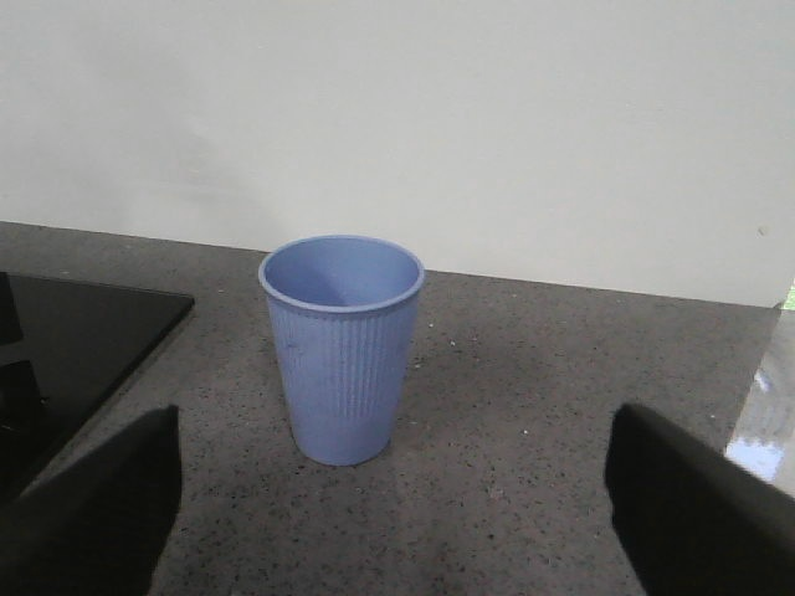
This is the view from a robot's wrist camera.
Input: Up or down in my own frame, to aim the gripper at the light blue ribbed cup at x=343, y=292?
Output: Down.
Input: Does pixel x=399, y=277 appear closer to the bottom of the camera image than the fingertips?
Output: No.
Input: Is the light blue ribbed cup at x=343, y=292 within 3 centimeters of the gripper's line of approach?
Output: No
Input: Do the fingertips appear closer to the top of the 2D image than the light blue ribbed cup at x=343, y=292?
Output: No.
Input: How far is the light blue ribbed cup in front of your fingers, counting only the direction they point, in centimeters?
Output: 22.6 centimeters forward.
